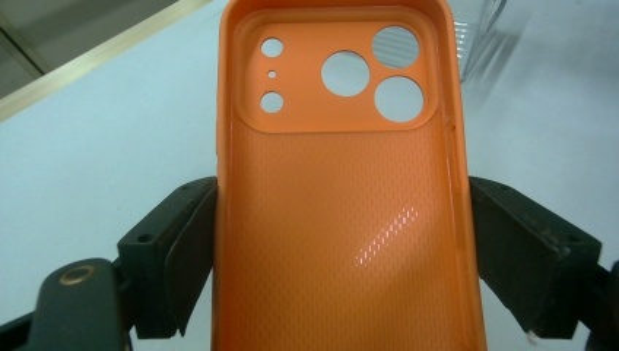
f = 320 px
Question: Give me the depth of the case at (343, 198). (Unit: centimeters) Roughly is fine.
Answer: That's 9 centimeters.

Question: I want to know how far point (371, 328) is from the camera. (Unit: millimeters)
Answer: 86 millimeters, roughly.

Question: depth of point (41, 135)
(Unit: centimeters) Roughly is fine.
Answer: 29 centimeters, roughly.

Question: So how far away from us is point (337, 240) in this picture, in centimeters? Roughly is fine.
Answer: Estimated at 9 centimeters.

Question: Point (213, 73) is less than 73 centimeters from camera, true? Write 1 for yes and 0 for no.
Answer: 1

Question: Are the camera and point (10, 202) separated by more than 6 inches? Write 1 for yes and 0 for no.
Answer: 1

